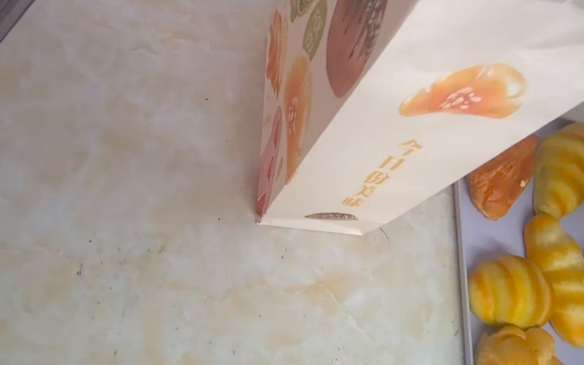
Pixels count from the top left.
From where the picture was taken, pixel (577, 140) is about 46 centimetres away.
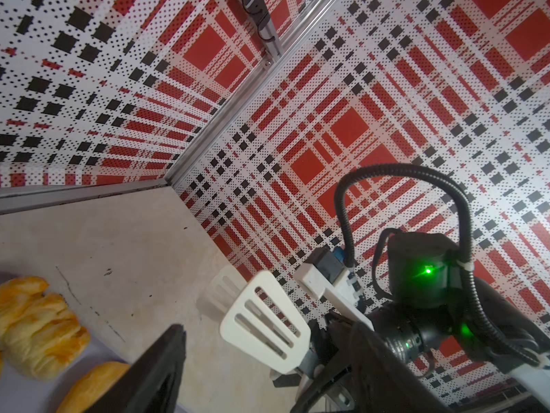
From where the picture was taken, pixel (69, 46) is about 28 centimetres away.
